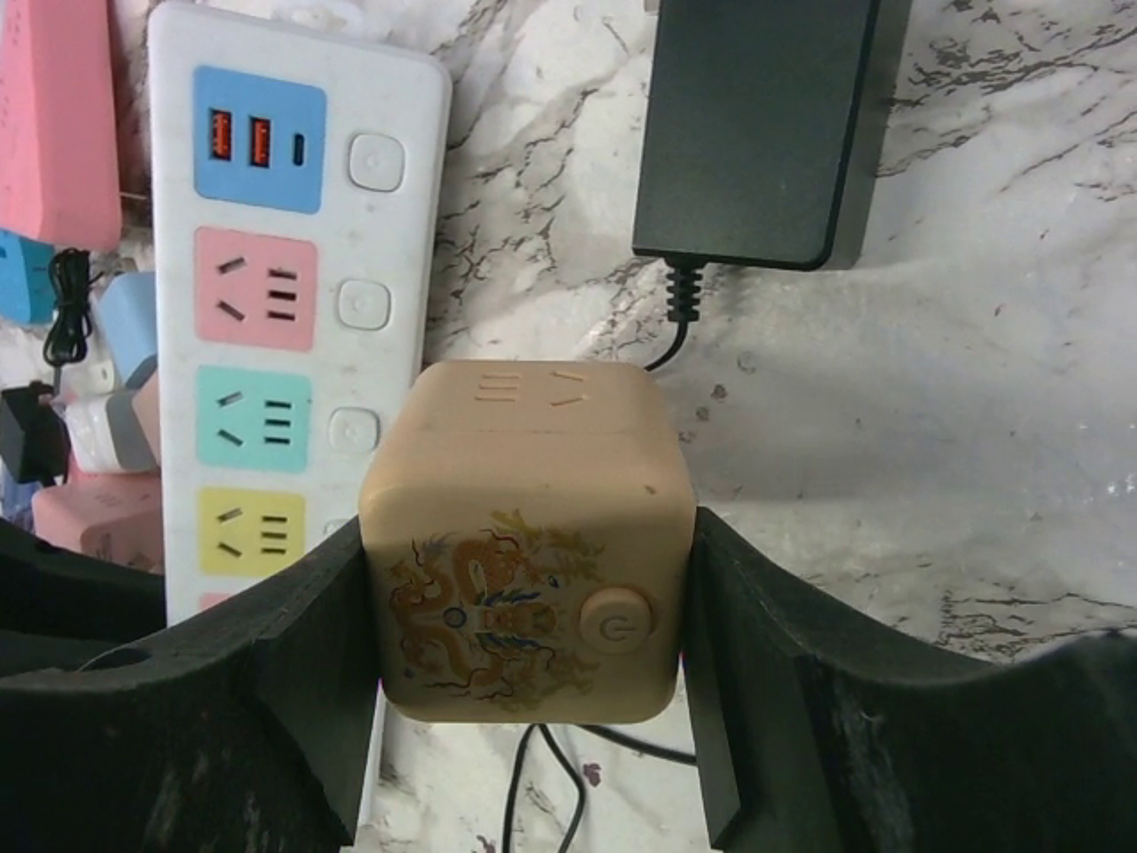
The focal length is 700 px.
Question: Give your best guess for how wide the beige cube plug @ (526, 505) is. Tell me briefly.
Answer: 0.052 metres or so.

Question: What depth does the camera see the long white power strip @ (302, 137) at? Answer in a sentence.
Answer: It's about 0.193 metres away.

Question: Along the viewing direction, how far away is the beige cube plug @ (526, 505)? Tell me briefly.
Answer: 0.108 metres.

